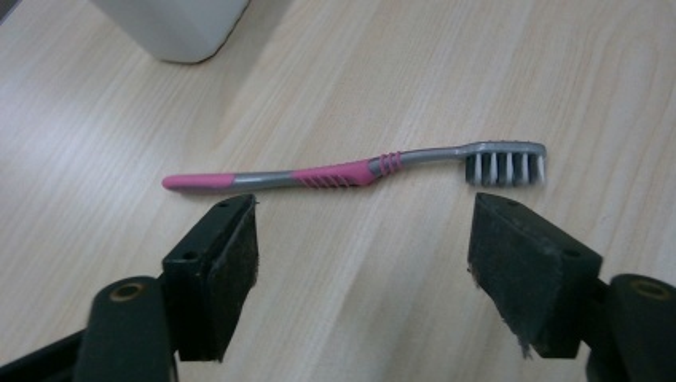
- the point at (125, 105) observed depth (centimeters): 24.0
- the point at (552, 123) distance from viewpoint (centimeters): 14.6
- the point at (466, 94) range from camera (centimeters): 16.4
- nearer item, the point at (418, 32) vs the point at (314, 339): point at (314, 339)
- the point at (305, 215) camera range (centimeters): 16.5
